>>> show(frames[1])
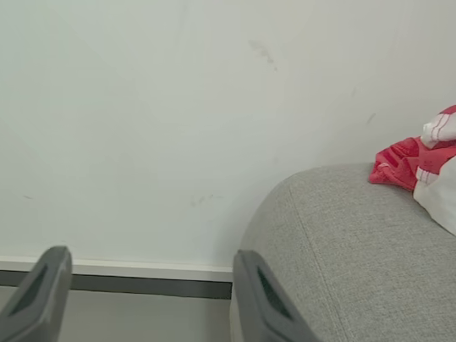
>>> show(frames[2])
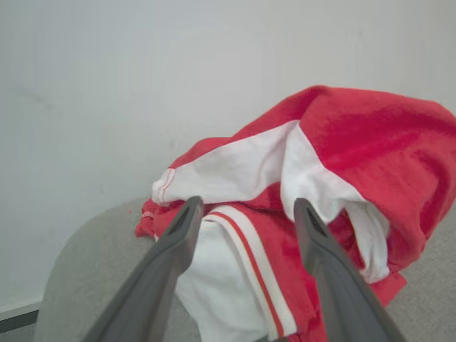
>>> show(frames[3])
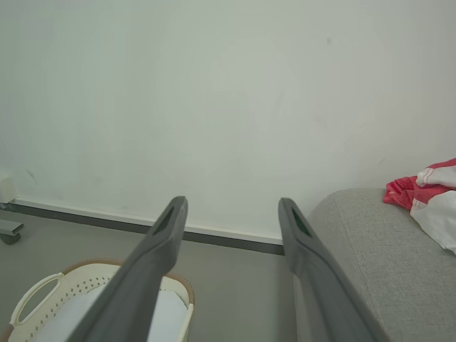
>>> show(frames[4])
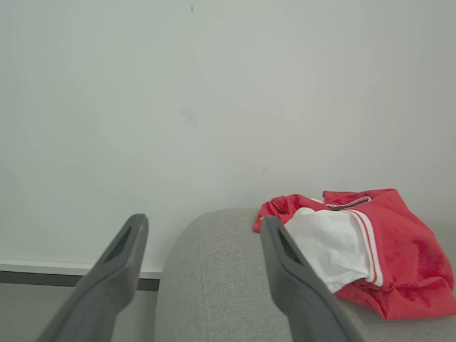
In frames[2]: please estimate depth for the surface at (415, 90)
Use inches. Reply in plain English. Maybe 20.1 inches.
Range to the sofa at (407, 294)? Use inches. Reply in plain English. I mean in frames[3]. It's roughly 9.0 inches from the lens.
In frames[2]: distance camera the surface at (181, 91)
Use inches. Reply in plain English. Depth: 14.2 inches.
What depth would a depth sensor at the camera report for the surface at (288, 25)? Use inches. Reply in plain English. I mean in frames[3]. The depth is 18.7 inches.
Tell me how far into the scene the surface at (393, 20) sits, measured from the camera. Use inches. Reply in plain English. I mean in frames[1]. That's 22.5 inches.
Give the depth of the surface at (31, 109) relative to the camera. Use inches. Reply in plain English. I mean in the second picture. I'd estimate 12.3 inches.
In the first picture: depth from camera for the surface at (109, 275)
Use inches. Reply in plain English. I'd say 27.5 inches.
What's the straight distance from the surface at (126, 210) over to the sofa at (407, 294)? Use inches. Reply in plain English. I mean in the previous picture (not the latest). Approximately 30.0 inches.
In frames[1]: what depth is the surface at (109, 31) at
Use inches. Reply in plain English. Roughly 21.6 inches.
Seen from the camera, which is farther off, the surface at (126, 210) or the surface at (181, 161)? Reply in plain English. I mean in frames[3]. The more distant is the surface at (126, 210).
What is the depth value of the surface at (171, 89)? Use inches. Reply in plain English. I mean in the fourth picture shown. The surface at (171, 89) sits about 18.9 inches away.
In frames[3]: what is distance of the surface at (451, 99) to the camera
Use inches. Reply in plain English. 18.2 inches, roughly.
